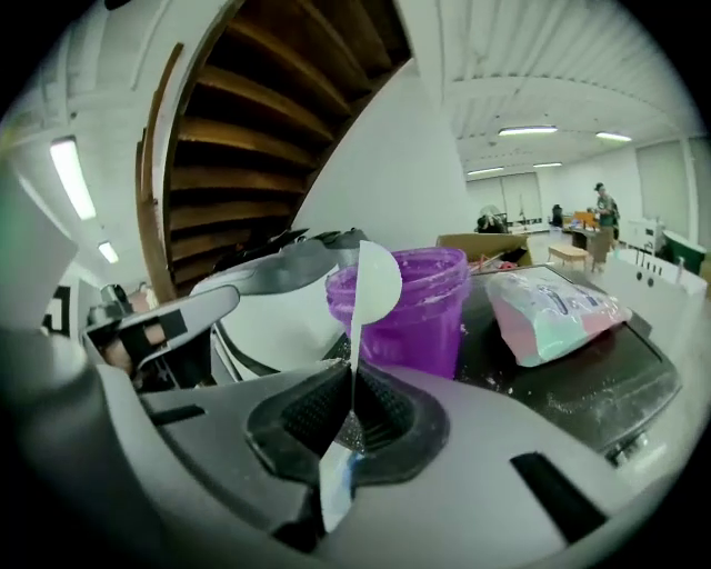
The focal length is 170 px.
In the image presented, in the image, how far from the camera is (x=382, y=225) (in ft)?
4.758

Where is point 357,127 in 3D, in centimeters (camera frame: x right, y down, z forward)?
(1.7, -129.7, 114.7)

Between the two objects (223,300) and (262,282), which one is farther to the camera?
(262,282)

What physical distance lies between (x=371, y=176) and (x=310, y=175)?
1.938ft

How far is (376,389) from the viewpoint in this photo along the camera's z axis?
80mm

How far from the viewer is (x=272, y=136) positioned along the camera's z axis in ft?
2.910

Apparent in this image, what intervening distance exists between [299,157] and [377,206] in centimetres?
77.1

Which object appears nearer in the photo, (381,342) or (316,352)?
(381,342)

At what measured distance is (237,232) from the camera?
1319mm

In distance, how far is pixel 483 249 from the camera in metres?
0.823

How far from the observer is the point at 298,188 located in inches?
56.35

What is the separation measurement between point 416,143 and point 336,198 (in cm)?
84.2

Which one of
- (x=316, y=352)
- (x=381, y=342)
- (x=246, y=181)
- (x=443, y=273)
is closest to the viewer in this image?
(x=443, y=273)

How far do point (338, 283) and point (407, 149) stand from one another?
147.6cm

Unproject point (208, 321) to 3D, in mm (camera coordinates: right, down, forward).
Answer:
(-119, 35, 108)

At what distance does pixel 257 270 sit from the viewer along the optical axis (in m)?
0.416

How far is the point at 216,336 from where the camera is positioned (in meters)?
0.441

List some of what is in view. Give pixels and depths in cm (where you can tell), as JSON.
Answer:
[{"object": "spoon", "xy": [374, 286]}, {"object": "tub", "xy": [420, 311], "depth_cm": 12.2}]
